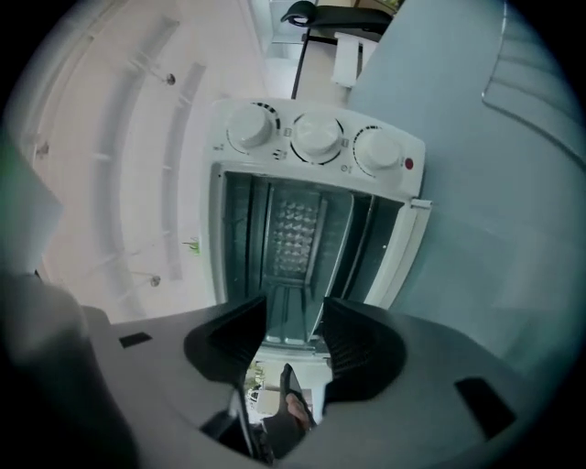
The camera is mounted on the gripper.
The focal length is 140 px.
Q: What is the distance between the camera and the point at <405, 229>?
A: approx. 0.140 m
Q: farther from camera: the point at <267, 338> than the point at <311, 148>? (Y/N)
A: Y
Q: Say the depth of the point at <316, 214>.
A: approx. 0.385 m
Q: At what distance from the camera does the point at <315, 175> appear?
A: approx. 0.127 m
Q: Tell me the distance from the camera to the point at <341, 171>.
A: approx. 0.123 m
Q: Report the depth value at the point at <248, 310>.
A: approx. 0.071 m
